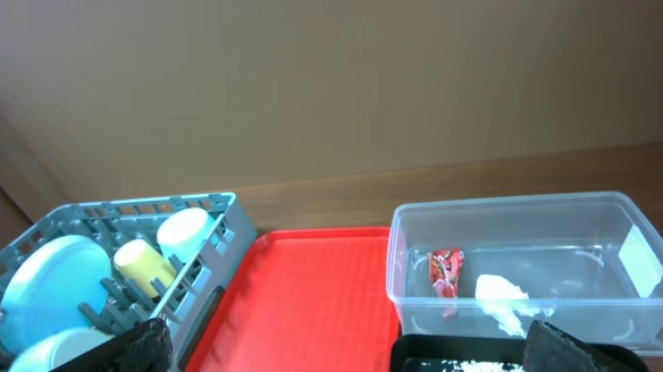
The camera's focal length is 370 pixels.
Fingertips: closer than 60 cm to the black tray at (414, 346)?
Yes.
